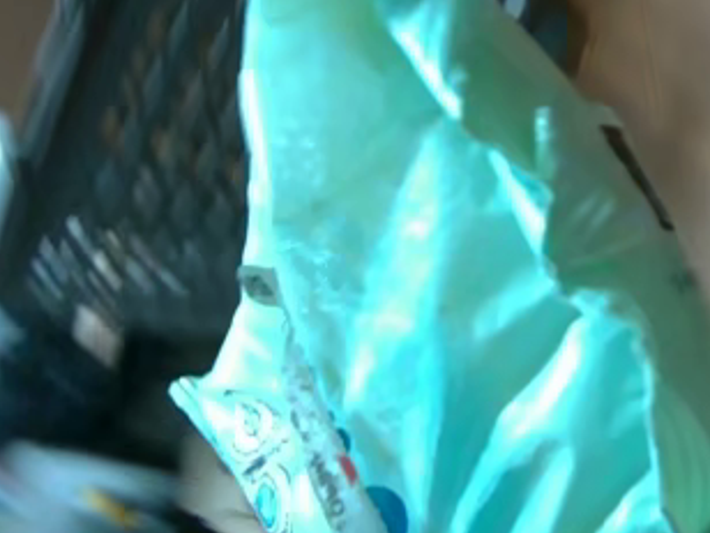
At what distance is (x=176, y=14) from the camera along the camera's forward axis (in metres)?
0.405

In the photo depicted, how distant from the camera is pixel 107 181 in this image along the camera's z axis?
46.2cm

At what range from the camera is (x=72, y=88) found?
1.361 ft

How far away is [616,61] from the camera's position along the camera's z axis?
428 mm

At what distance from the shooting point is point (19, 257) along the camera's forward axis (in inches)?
19.14

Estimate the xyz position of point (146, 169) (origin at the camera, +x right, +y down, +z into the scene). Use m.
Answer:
(-0.119, -0.058, 0.463)

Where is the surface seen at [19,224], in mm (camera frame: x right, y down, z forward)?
(-188, -25, 466)

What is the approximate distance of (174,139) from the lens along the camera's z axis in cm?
45.3

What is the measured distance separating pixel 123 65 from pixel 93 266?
14.5 cm

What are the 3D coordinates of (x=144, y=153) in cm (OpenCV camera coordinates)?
(-11.8, -6.6, 45.5)

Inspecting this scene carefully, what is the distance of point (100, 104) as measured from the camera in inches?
16.77

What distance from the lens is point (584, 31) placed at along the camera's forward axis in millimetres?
464

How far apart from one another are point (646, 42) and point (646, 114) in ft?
0.158

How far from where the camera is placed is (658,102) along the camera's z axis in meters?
0.386
